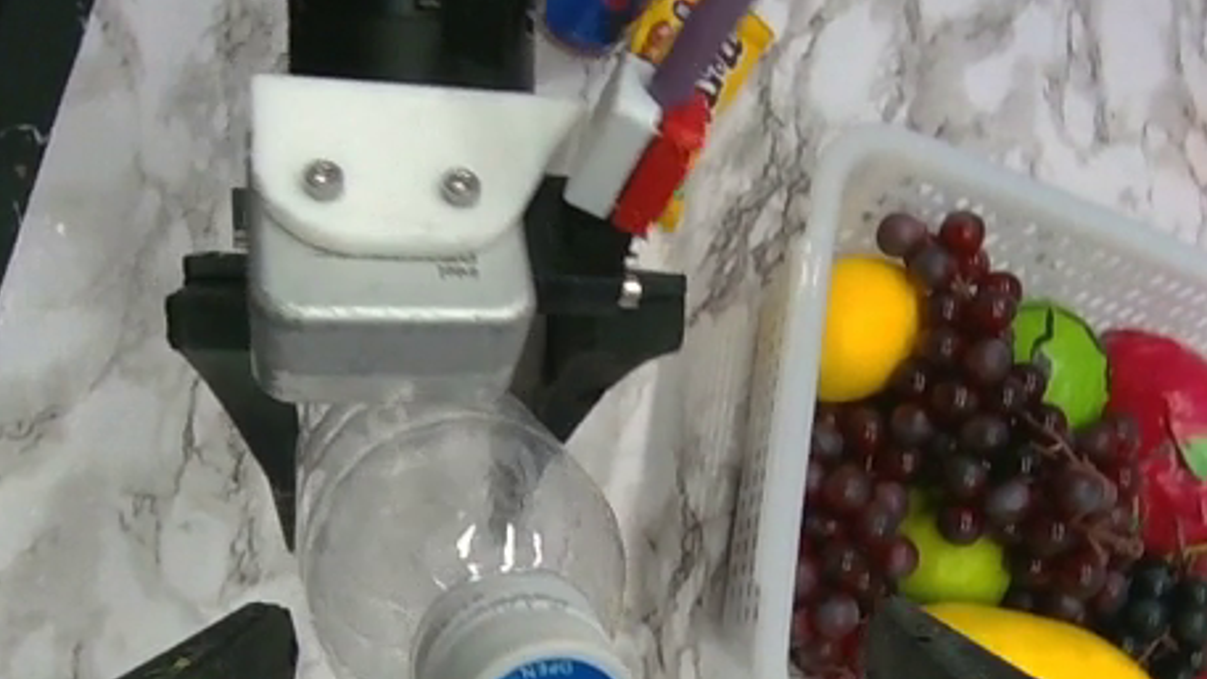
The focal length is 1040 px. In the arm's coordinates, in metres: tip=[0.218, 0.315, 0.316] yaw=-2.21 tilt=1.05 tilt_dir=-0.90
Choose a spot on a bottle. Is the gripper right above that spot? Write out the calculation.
Bottle: pixel (460, 545)
Going straight down, the gripper lands at: (574, 628)
Error right in the picture ≈ -0.007 m
Error up in the picture ≈ 0.015 m
Picture right, in the arm's axes = (cos(yaw), sin(yaw)) = (cos(-2.21), sin(-2.21)) = (-0.597, -0.803)
Picture up, in the arm's axes = (-sin(yaw), cos(yaw)) = (0.803, -0.597)
Move = error right × picture right + error up × picture up = -0.007 × (-0.597, -0.803) + 0.015 × (0.803, -0.597) = (0.016, -0.003) m
Goal = tip + move = (0.218, 0.315) + (0.016, -0.003) = (0.234, 0.312) m
Distance to move = √(0.016² + (-0.003)²) = 0.016 m
Lined up (within 0.02 m)? 0.016 < 0.02, so yes
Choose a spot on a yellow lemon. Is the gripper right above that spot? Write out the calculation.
Yellow lemon: pixel (870, 299)
Going straight down, the gripper lands at: (574, 628)
Error right in the picture ≈ 0.235 m
Error up in the picture ≈ 0.143 m
Picture right, in the arm's axes = (cos(yaw), sin(yaw)) = (cos(-2.21), sin(-2.21)) = (-0.597, -0.803)
Picture up, in the arm's axes = (-sin(yaw), cos(yaw)) = (0.803, -0.597)
Move = error right × picture right + error up × picture up = 0.235 × (-0.597, -0.803) + 0.143 × (0.803, -0.597) = (-0.025, -0.274) m
Goal = tip + move = (0.218, 0.315) + (-0.025, -0.274) = (0.193, 0.041) m
Distance to move = √((-0.025)² + (-0.274)²) = 0.275 m
Lined up (within 0.02 m)? 0.275 ≥ 0.02, so no
